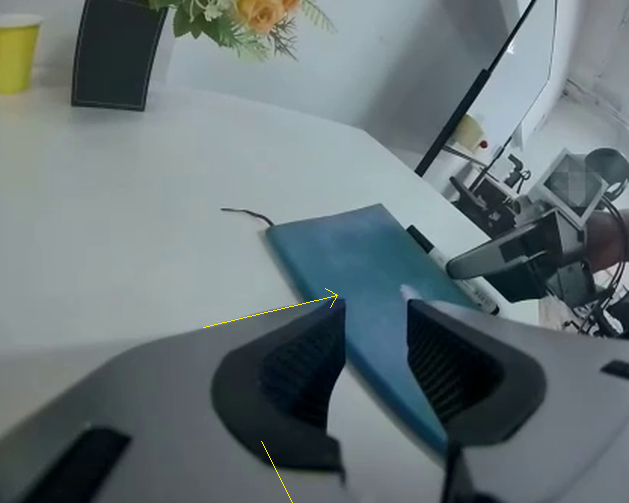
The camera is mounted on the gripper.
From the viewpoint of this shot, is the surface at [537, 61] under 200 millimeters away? nope
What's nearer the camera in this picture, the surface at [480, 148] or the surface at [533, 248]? surface at [533, 248]
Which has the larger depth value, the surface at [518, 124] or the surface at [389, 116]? surface at [518, 124]
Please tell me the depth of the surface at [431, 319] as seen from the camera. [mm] 92
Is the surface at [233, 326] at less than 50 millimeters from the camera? nope
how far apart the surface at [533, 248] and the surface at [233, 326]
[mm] 250
